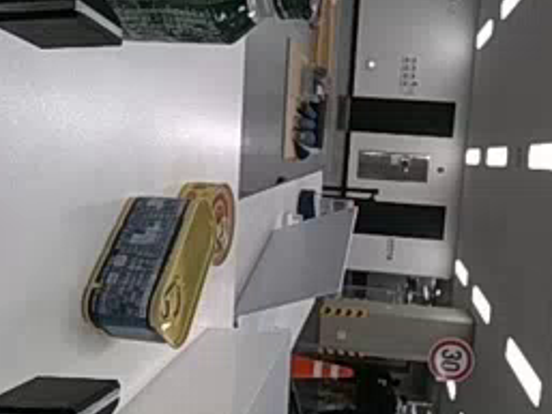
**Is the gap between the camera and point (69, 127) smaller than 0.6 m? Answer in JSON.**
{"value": true}

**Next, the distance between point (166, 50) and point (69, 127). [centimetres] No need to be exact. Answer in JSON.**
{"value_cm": 13}

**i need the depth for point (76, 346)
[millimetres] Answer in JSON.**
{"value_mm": 280}

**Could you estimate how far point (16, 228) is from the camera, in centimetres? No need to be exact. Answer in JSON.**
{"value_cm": 23}

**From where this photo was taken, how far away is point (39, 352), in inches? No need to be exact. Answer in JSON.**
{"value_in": 10}

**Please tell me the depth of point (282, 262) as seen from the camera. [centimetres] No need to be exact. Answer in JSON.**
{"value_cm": 102}

